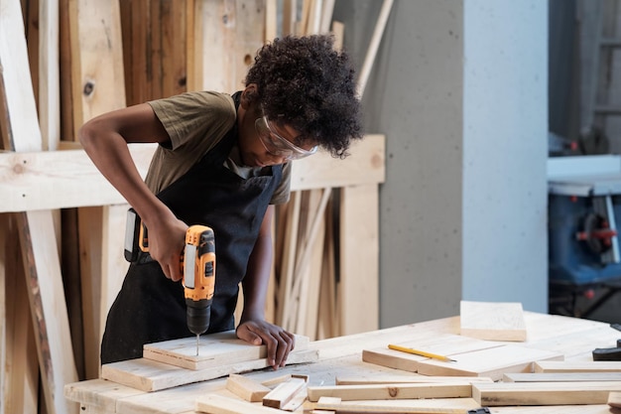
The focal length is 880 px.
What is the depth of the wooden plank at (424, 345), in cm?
228.3
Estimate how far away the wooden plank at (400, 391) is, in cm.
185.6
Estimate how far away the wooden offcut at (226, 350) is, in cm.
208.0
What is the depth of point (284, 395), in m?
1.821
